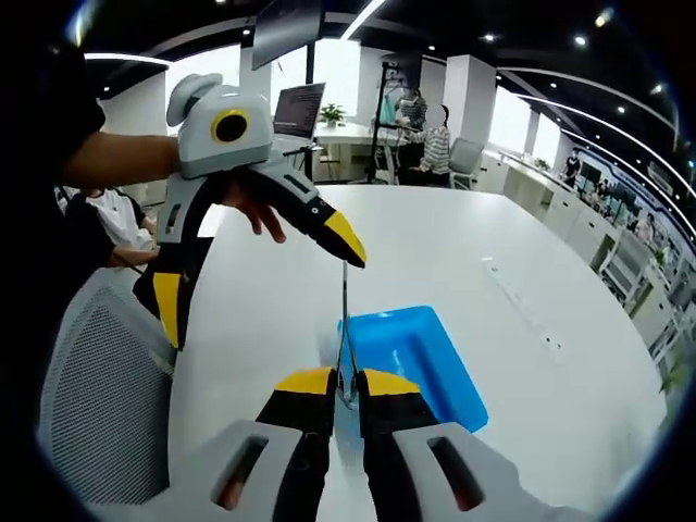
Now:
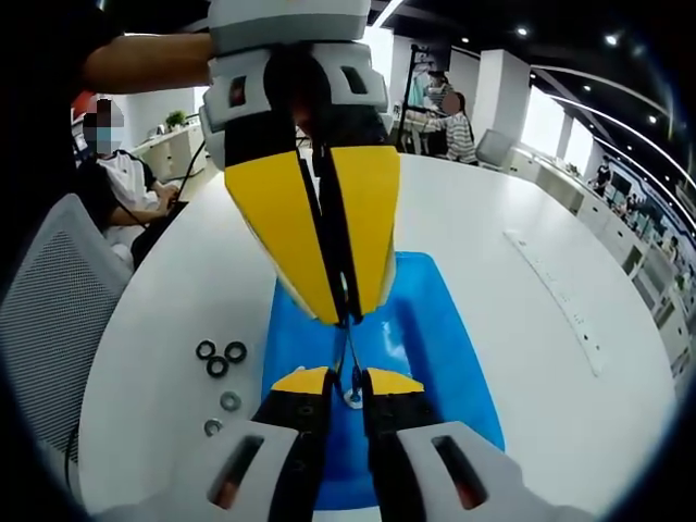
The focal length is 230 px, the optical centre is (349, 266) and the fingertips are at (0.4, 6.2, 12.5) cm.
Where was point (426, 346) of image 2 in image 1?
[439, 374]
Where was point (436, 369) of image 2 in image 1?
[448, 393]
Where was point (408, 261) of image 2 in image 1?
[414, 309]
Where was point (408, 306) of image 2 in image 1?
[418, 339]
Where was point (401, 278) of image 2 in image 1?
[412, 321]
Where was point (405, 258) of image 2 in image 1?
[415, 309]
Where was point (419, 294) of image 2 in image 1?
[425, 330]
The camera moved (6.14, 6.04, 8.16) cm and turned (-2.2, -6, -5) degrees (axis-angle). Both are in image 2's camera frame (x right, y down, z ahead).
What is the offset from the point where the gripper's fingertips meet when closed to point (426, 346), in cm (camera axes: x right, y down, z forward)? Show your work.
In image 1: (439, 374)
Lens distortion: too large to triangulate
Estimated depth ≈ 16.7 cm
Right of the camera ≈ 6.1 cm
Down from the camera ≈ 6.4 cm
Offset = (right, down, depth) - fingertips = (6.1, 6.4, 16.7) - (0.4, 6.2, 12.5) = (5.7, 0.2, 4.2) cm
Would closing now pinch that exact spot? no
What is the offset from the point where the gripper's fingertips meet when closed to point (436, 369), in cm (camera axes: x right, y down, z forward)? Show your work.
In image 1: (448, 393)
Lens distortion: too large to triangulate
Estimated depth ≈ 14.9 cm
Right of the camera ≈ 6.4 cm
Down from the camera ≈ 7.6 cm
Offset = (right, down, depth) - fingertips = (6.4, 7.6, 14.9) - (0.4, 6.2, 12.5) = (6.0, 1.4, 2.4) cm
Would closing now pinch that exact spot? no
